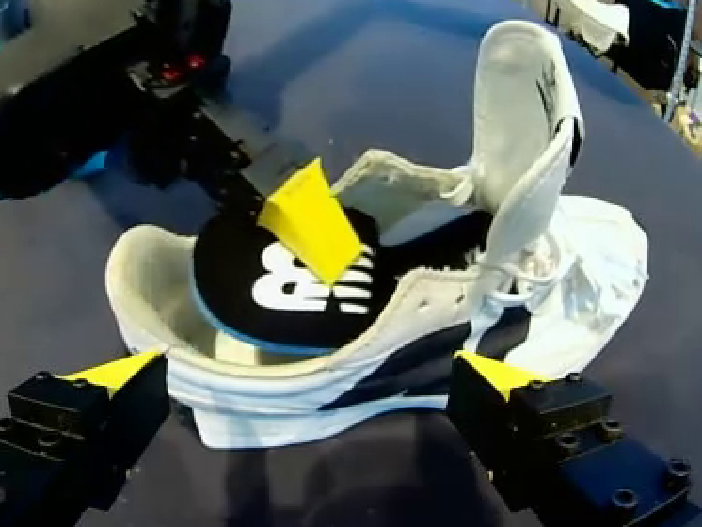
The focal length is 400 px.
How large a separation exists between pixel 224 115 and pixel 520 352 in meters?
0.160

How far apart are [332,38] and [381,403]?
0.492 meters

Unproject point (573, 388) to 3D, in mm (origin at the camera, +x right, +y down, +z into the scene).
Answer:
(46, 27, 70)

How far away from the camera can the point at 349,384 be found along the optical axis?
0.146 m

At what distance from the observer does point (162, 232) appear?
0.484 feet

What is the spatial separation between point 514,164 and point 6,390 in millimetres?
353

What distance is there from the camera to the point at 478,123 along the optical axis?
14.3 centimetres

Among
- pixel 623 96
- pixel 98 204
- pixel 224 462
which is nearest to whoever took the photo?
pixel 224 462

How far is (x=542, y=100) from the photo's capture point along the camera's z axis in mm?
106

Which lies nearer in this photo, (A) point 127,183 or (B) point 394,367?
(B) point 394,367

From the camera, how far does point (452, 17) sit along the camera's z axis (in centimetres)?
52.0

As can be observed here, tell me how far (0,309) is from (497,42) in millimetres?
401

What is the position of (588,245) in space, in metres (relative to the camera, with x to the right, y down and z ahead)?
(0.114, -0.005, 0.167)

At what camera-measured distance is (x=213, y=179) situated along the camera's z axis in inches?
5.51

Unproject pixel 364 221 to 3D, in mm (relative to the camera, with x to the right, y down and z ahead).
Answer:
(5, -17, 162)

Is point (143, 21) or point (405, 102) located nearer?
point (143, 21)

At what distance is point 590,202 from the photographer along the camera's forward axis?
0.206 meters

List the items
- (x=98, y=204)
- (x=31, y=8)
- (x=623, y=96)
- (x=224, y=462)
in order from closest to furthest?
(x=31, y=8), (x=224, y=462), (x=98, y=204), (x=623, y=96)

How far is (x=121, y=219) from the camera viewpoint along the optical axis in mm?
306

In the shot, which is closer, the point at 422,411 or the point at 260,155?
the point at 260,155

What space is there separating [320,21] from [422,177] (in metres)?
0.515

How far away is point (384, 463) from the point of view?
190mm

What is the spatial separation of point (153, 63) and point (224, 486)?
20.5cm
